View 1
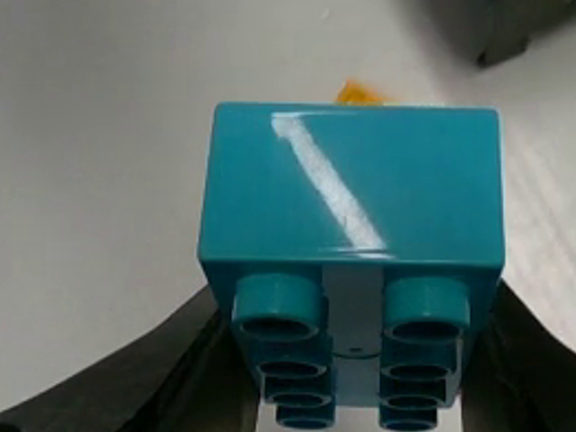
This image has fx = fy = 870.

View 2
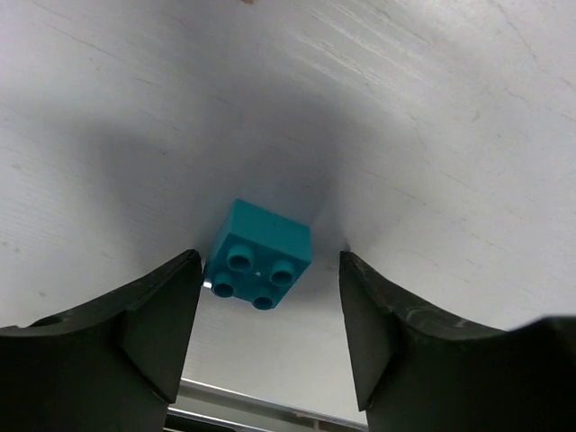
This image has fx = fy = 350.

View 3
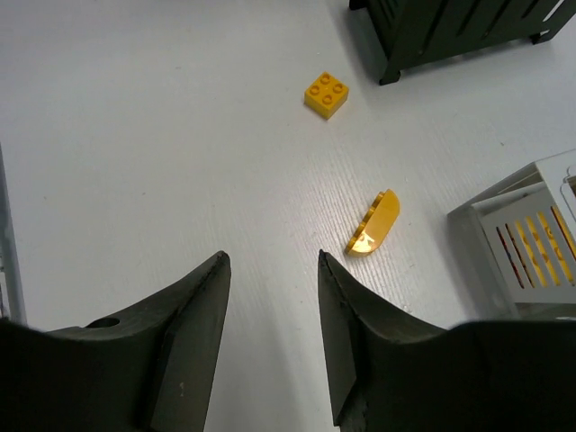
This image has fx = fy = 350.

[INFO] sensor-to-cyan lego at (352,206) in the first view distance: 94 millimeters
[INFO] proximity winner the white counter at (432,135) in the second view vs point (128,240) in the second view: the white counter at (432,135) in the second view
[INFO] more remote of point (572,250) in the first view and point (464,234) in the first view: point (572,250) in the first view
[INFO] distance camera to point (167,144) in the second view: 116 millimeters
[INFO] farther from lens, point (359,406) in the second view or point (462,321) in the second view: point (359,406) in the second view
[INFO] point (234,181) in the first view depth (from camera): 96 millimeters
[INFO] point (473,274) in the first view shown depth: 93 millimeters
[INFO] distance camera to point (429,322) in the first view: 94 millimeters
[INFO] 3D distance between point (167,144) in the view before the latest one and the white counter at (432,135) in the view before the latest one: 86 millimeters
